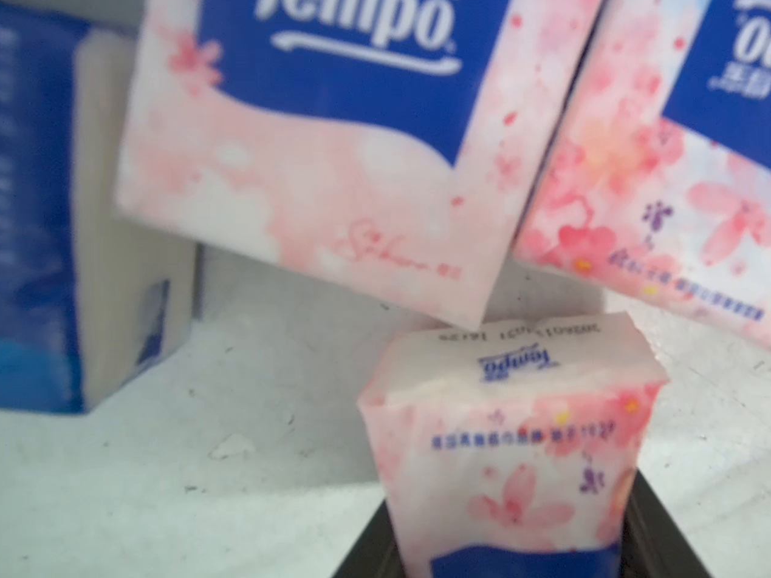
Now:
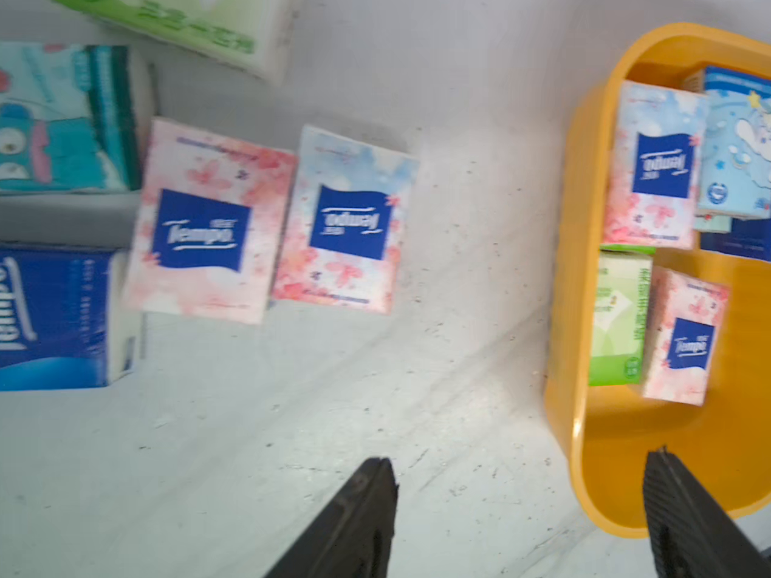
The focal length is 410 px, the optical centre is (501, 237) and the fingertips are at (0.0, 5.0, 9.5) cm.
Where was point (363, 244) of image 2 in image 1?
out of view
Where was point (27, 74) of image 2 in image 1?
out of view
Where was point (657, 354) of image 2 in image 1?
out of view
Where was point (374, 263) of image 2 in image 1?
out of view
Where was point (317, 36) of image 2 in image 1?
out of view
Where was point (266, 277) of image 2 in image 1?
[517, 194]
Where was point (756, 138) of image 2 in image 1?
out of view
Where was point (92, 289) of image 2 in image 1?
[16, 133]
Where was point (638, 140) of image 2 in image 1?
out of view
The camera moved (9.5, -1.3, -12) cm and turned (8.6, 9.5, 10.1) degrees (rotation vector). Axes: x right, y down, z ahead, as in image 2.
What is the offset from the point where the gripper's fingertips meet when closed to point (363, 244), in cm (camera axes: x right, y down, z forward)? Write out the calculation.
Same point in image 1: out of view, so can't triangulate
Depth by eye ≈ 18.8 cm
Right of the camera = (x - centre x) * depth / focal length = (363 - 501) * 18.8 / 410 = -6.3 cm
Down from the camera = (y - centre y) * depth / focal length = (244 - 237) * 18.8 / 410 = 0.3 cm
From the fingertips = (right, down, depth) - fingertips = (-6.3, 0.3, 18.8) - (0.0, 5.0, 9.5) = (-6.3, -4.7, 9.3) cm
Is that point where the fingertips would close? no
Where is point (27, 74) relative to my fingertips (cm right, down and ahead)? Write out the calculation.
Same point in image 1: out of view, so can't triangulate
Depth by eye ≈ 14.5 cm
Right of the camera ≈ -16.9 cm
Down from the camera ≈ -5.4 cm
From the fingertips = (right, down, depth) - fingertips = (-16.9, -5.4, 14.5) - (0.0, 5.0, 9.5) = (-16.9, -10.4, 5.0) cm
Is that point where the fingertips would close? no
